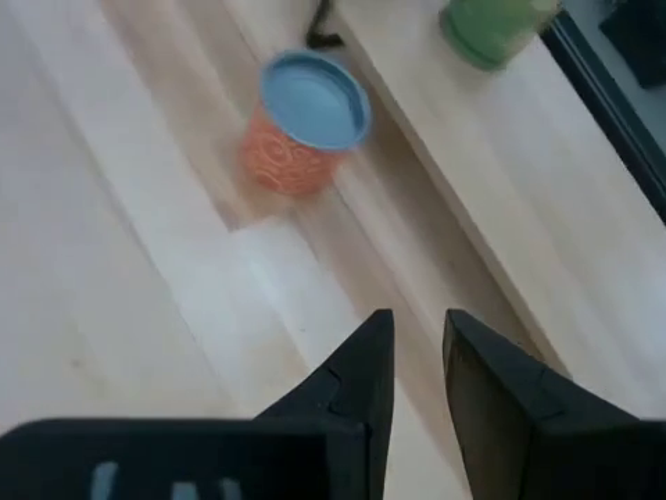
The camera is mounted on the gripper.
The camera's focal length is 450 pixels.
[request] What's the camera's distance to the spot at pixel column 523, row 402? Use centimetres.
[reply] 6.1cm
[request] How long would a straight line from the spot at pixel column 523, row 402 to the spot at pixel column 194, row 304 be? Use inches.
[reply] 8.4in
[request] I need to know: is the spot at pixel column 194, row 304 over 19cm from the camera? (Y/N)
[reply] Y
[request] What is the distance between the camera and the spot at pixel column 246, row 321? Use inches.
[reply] 10.1in
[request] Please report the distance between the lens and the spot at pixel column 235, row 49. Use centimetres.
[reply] 31.8cm
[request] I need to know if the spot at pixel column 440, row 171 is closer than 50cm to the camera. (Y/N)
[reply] Y
